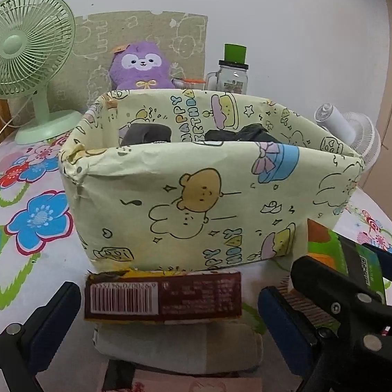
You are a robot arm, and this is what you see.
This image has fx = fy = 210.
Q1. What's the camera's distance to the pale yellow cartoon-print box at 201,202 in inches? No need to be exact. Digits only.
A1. 4

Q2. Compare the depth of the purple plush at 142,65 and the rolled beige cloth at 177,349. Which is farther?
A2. purple plush

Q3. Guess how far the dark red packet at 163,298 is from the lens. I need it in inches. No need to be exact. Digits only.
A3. 3

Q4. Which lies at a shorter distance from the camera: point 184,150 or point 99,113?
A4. point 184,150

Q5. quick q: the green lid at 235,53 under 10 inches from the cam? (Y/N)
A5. N

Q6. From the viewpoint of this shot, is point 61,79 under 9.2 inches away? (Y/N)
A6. N

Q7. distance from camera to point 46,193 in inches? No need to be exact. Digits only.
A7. 8

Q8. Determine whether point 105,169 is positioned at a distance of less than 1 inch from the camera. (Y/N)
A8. N

